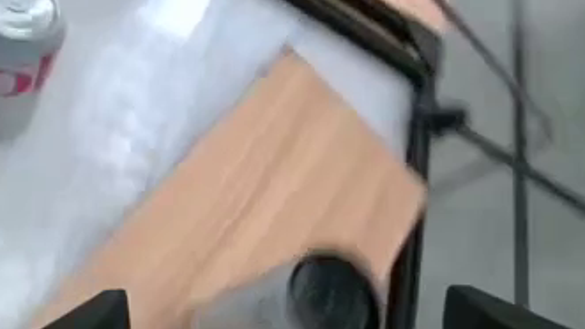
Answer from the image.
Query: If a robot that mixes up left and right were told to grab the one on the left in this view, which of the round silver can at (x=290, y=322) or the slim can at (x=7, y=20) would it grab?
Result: The round silver can.
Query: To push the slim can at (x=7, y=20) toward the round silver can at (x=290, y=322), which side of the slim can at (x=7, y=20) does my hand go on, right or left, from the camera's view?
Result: Left.
